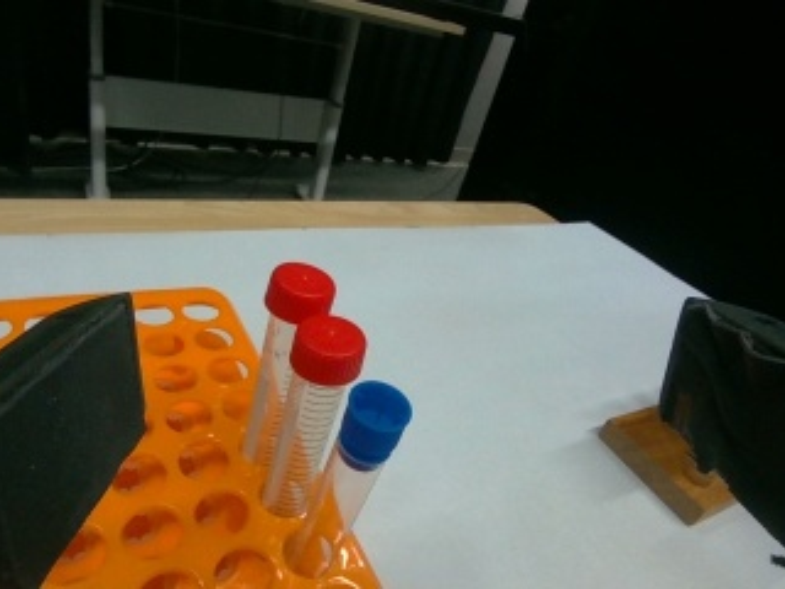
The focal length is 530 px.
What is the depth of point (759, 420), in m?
0.069
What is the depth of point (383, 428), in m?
0.129
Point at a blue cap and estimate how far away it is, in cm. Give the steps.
Pixel: (379, 413)
Edges: (353, 459), (389, 387)
Span in pixels = sqrt((389 - 353)**2 + (459 - 387)**2) = 80 px
Real span ~ 2.0 cm
Distance = focal length * real span / span in pixels = 530 * 2.0 / 80 = 13.2 cm
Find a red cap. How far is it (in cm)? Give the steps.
Pixel: (327, 354)
Edges: (293, 350), (364, 350)
Span in pixels = 364 - 293 = 71 px
Real span ~ 2.0 cm
Distance = focal length * real span / span in pixels = 530 * 2.0 / 71 = 14.9 cm
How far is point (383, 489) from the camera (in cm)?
26.1
